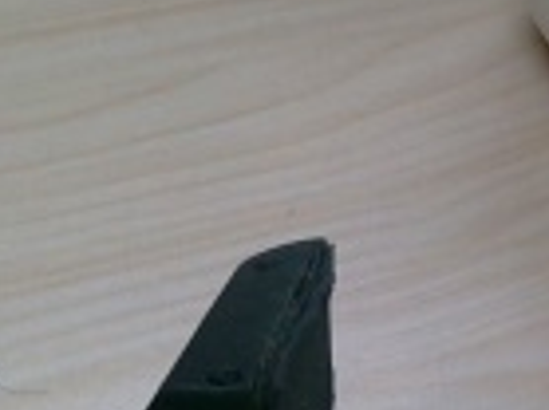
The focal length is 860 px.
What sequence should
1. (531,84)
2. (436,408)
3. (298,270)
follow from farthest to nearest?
(531,84), (436,408), (298,270)

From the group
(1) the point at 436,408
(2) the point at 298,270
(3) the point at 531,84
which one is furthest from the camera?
(3) the point at 531,84

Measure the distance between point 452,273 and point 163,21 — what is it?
119mm

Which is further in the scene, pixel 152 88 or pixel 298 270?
pixel 152 88

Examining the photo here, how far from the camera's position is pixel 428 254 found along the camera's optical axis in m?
0.198

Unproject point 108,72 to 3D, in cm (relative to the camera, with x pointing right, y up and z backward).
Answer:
(-4.3, 3.5, -24.6)

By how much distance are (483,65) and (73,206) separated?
11.8 centimetres

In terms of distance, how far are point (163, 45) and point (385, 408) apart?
12.9 centimetres

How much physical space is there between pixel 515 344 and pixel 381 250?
3.9 centimetres

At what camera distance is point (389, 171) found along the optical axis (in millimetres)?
217

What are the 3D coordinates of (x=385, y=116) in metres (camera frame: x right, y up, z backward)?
(0.030, 0.024, -0.230)

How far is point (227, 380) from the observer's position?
7.8 centimetres

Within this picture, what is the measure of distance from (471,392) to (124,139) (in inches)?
4.32

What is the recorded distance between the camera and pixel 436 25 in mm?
256

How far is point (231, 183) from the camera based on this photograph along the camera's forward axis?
0.217m

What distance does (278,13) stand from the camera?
0.262 meters

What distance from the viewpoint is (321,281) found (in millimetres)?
98

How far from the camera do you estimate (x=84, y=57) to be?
251 millimetres

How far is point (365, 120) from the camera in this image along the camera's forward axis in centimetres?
23.0

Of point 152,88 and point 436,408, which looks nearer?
point 436,408

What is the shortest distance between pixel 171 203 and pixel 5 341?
4.9 cm

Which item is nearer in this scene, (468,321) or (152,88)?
(468,321)

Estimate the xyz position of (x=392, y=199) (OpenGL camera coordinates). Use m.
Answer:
(0.030, 0.001, -0.211)
